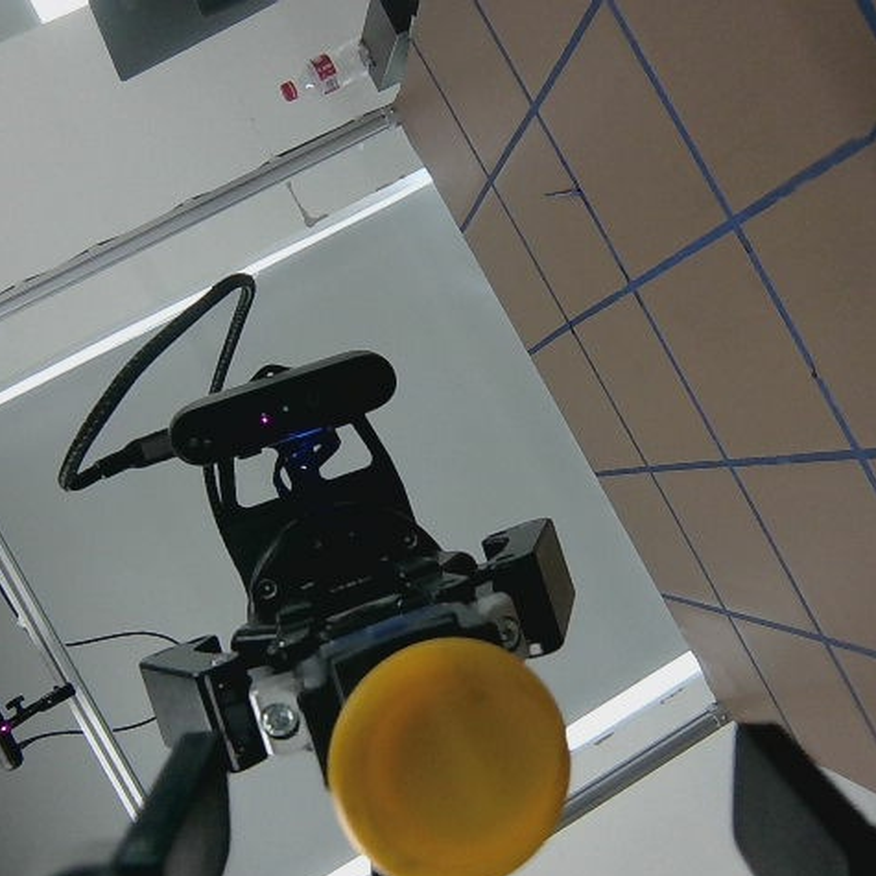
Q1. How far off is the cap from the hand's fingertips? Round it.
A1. I'd put it at 1 centimetre.

